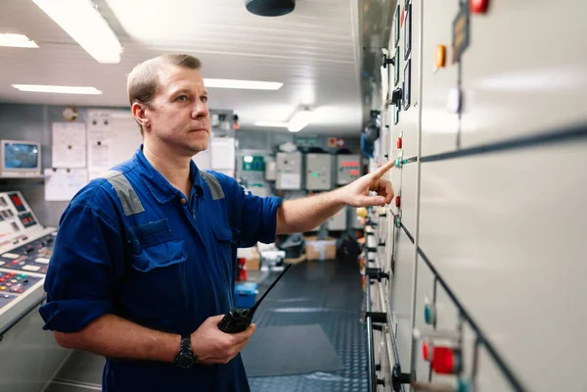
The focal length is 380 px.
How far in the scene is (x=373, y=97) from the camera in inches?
160

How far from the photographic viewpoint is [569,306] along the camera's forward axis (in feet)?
1.04

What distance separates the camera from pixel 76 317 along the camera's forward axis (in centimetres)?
114

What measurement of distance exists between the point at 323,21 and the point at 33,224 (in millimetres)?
4054

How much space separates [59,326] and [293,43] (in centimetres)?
211

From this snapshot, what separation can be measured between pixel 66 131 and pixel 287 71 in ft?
10.1

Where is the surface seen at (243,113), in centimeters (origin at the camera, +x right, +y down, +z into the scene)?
(-74, -122, 560)

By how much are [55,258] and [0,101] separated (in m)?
4.50

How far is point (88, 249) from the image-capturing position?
117 cm

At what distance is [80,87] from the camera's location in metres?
3.81

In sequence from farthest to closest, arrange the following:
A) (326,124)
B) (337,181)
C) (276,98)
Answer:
(337,181)
(326,124)
(276,98)

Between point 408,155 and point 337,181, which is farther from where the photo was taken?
point 337,181

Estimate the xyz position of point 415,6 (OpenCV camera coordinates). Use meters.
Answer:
(0.36, -0.56, 1.13)

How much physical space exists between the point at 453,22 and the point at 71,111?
16.5 feet

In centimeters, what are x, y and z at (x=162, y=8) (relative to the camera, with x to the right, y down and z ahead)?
(-69, -99, 201)

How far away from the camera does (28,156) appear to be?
4.32m

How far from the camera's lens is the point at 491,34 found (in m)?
0.50

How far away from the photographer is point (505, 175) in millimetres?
444

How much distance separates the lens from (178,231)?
139 centimetres

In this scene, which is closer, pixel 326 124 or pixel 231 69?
pixel 231 69

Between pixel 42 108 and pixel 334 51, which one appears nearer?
pixel 334 51

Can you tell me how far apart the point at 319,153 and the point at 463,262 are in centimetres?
766

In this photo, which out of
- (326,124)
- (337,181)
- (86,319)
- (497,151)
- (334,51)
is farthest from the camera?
(337,181)
